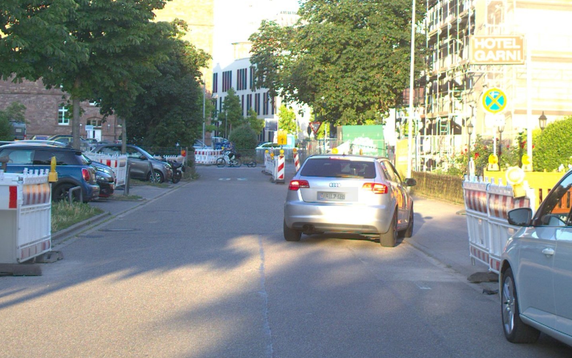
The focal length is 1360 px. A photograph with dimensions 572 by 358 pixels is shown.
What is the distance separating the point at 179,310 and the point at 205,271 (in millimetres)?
3960

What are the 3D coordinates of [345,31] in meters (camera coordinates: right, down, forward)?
(2.81, -6.94, 64.42)

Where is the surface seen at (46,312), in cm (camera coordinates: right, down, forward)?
(-206, 115, 1168)

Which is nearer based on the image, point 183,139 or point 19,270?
point 19,270

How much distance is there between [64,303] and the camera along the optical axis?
12.5 meters

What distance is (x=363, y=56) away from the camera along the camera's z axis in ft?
211

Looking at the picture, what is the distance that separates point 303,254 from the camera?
1865 centimetres

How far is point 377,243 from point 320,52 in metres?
42.7

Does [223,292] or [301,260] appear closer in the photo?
[223,292]

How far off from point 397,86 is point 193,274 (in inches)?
1907

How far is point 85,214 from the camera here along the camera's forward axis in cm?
2627

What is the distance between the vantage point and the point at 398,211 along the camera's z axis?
20.5m

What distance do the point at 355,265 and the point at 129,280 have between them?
3.50 meters

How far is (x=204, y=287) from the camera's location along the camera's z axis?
45.5 feet

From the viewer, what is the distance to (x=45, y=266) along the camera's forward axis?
1547cm

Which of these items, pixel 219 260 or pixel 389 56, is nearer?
pixel 219 260

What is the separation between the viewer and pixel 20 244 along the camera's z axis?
689 inches

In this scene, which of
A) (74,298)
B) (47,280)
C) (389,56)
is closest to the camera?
(74,298)

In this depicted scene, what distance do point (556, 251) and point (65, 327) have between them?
12.9 feet

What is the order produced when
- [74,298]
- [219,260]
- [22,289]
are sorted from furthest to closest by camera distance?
1. [219,260]
2. [22,289]
3. [74,298]

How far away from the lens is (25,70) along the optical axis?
24.5 m

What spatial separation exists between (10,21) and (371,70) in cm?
3996

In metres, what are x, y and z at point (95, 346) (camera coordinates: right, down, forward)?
(-1.37, 1.20, 9.79)
